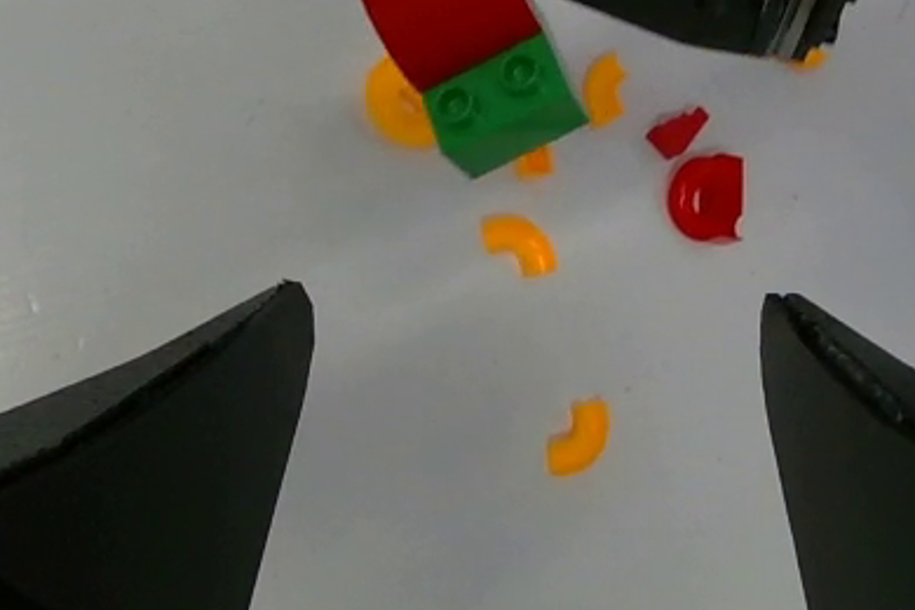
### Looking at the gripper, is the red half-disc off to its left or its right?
right

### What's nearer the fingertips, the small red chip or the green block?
the green block

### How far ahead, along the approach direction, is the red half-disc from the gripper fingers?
approximately 242 mm

